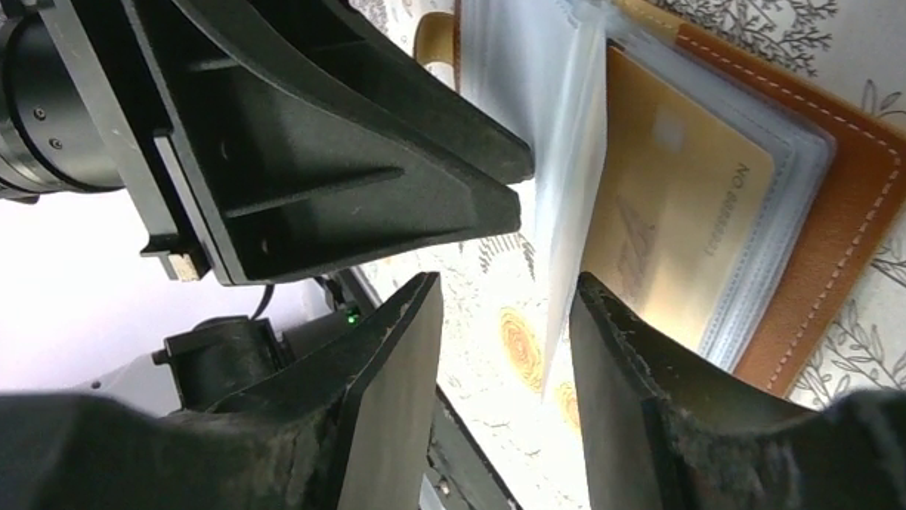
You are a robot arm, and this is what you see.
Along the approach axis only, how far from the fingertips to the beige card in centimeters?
1.4
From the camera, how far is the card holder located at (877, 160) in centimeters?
11.2
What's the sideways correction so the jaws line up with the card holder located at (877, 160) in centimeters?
right 6.6
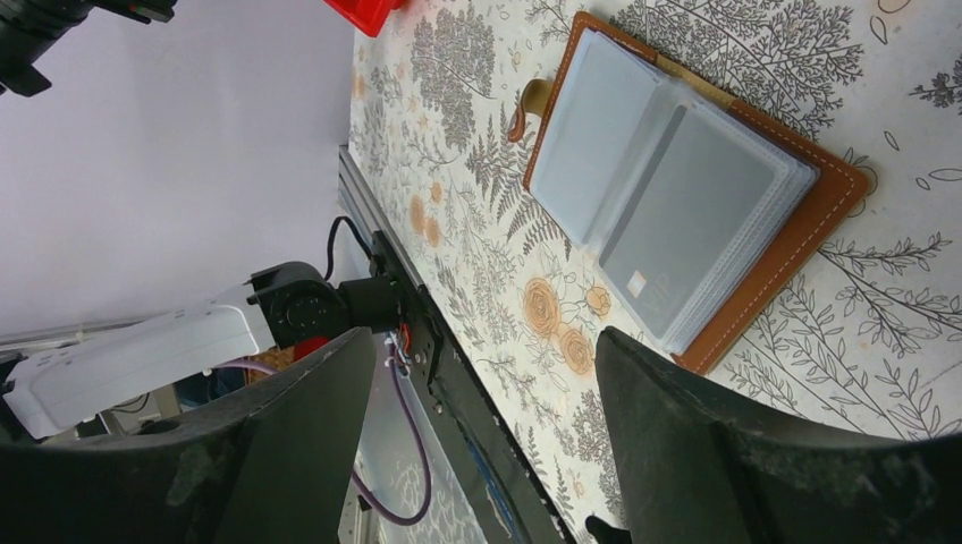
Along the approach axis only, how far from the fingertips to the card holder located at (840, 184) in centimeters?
4.2
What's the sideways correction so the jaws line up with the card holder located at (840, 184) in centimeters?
right 11.5
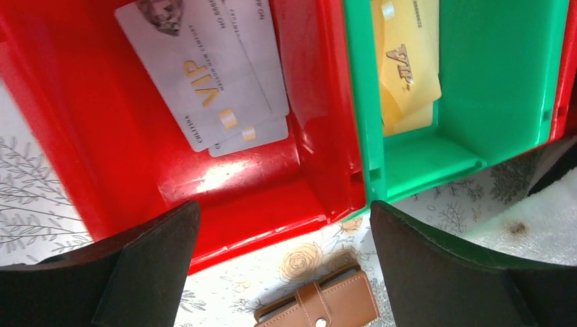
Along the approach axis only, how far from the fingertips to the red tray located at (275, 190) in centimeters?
4.1
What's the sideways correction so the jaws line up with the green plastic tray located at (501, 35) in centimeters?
right 13.2
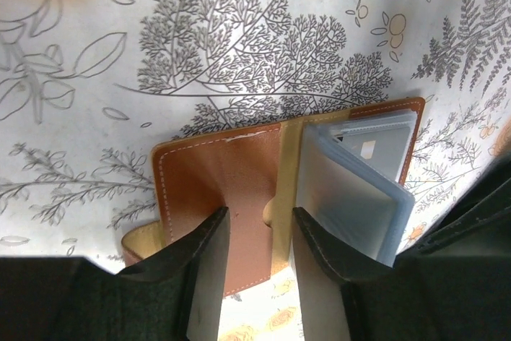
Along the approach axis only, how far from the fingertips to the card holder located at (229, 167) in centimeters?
1.2
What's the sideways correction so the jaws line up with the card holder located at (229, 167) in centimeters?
left 1.5
